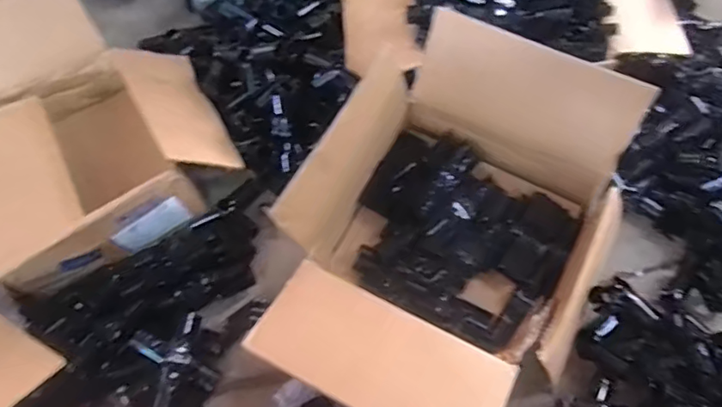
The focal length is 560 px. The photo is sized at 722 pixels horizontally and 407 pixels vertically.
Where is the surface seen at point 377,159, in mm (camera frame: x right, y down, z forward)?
(27, -67, 841)

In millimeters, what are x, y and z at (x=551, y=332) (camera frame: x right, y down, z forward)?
(237, 158, 693)

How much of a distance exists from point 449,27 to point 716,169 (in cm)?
47.5

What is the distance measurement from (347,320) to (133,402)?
0.311 metres

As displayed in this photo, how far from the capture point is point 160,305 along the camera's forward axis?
33.19 inches

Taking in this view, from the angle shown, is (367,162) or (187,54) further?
(187,54)

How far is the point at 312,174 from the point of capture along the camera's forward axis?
2.177ft

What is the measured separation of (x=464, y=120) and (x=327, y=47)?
0.295 m

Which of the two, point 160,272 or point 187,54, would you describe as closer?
point 160,272

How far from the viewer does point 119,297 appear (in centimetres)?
83.9

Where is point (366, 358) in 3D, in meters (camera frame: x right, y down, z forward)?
(0.009, 0.185, 0.695)

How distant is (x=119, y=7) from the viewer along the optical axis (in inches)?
48.58

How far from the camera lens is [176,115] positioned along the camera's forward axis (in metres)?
0.920

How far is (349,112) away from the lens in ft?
2.217

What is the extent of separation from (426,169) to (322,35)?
330 mm

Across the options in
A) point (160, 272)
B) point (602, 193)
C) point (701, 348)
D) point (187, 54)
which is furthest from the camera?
point (187, 54)

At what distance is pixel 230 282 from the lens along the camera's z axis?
0.864 m

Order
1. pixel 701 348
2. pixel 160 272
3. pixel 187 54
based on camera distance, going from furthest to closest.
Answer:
1. pixel 187 54
2. pixel 160 272
3. pixel 701 348

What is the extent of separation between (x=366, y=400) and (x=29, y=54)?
30.63 inches

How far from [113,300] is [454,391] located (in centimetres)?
50.3

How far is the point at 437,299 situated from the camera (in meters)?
0.789

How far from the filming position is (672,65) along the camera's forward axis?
2.981ft
